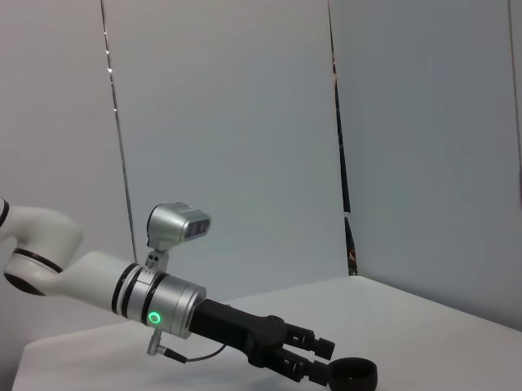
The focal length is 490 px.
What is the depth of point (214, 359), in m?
0.619
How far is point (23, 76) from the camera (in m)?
0.744
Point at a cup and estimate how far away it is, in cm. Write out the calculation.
Position in the image: (351, 377)
Opposite edges: (329, 374), (377, 374)
Size in the image = 377 − 329 = 48 px
Physical size ≈ 4.6 cm
Depth = focal length × physical size / size in the image = 490 × 4.6 / 48 = 47.0 cm
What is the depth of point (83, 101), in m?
0.775
